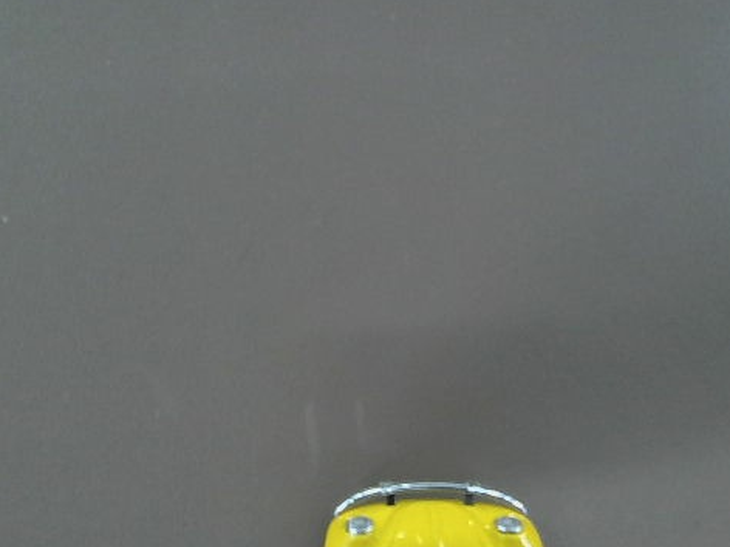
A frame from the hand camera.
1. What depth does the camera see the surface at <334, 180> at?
Around 7.5 inches
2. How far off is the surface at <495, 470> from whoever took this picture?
Around 7.1 inches
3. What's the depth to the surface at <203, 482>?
Around 6.9 inches
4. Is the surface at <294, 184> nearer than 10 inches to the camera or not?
Yes
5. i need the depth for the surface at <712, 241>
Around 7.7 inches
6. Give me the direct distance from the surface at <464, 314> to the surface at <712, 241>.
Around 2.9 inches
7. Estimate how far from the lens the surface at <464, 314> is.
Around 7.3 inches
